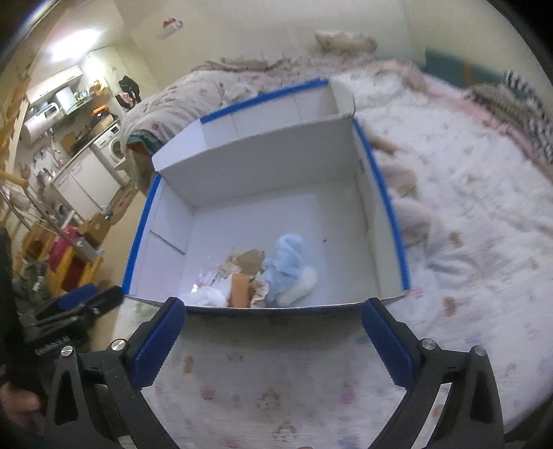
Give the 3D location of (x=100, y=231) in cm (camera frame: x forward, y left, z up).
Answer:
(162.5, 177.7, 8.6)

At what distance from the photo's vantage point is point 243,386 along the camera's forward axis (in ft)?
0.729

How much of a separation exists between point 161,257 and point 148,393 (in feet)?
0.774

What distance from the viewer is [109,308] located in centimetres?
13.9

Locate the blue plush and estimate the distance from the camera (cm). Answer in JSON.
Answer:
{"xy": [287, 266], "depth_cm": 24.6}

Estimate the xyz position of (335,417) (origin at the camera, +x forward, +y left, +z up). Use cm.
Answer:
(17.0, -6.8, -20.0)

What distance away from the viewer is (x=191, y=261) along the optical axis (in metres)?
0.371

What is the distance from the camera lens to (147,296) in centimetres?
27.6

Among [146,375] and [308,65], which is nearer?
[146,375]

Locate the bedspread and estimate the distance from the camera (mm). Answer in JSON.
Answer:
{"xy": [277, 379], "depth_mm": 221}

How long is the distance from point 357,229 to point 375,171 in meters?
0.118

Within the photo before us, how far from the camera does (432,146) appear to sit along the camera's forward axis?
1.248ft

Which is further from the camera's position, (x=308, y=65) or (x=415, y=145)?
(x=308, y=65)

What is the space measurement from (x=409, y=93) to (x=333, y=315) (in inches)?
37.91

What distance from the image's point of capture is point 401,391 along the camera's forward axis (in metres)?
0.163

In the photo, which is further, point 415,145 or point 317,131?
point 415,145

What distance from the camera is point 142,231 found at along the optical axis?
0.285 metres

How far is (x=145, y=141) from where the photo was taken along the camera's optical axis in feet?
1.656

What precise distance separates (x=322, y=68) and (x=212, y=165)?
4.039ft
